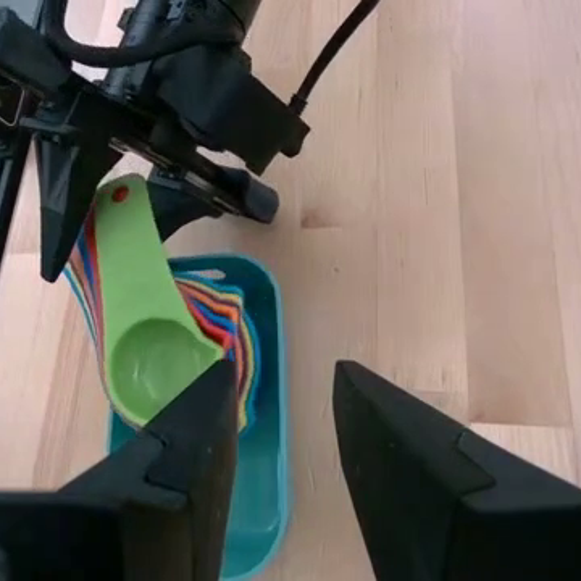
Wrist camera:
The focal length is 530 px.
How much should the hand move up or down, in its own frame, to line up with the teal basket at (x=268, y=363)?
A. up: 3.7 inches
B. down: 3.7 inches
B
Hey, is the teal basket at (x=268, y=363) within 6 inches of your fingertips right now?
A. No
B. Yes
A
